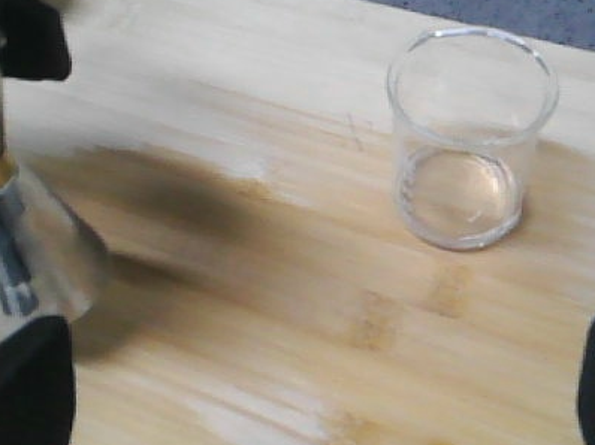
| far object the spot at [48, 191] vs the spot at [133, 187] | spot at [133, 187] |
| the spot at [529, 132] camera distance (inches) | 7.9 |
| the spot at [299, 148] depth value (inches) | 10.8 |
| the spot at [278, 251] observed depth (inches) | 9.8 |
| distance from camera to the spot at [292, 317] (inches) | 9.3 |
